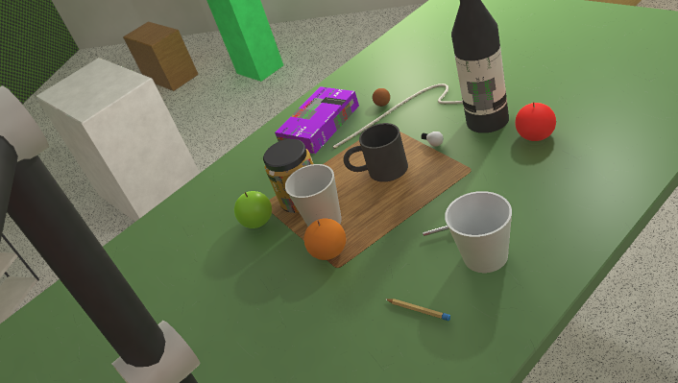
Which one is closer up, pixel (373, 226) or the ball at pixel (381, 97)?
Between the ball at pixel (381, 97) and pixel (373, 226), the nearer to the camera turns out to be pixel (373, 226).

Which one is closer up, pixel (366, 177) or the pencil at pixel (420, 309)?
Between the pencil at pixel (420, 309) and pixel (366, 177), the nearer to the camera turns out to be the pencil at pixel (420, 309).

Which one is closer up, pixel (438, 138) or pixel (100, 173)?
Between pixel (100, 173) and pixel (438, 138), the nearer to the camera turns out to be pixel (438, 138).

